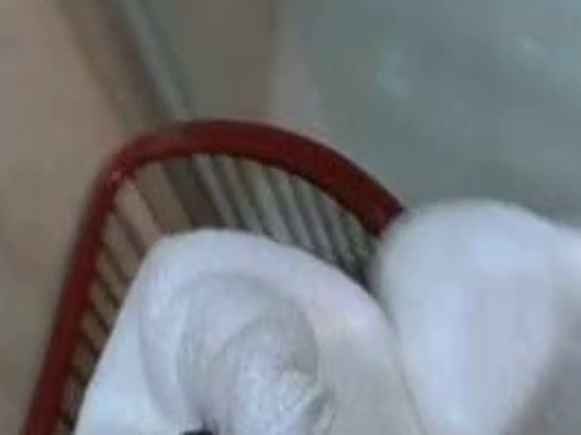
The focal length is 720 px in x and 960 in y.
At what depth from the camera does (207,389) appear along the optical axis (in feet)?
0.633

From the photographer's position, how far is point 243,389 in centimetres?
18.4

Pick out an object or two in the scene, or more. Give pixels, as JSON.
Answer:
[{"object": "towel", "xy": [483, 315]}]

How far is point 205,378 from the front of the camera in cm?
19.5

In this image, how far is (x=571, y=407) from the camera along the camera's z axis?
0.646 m
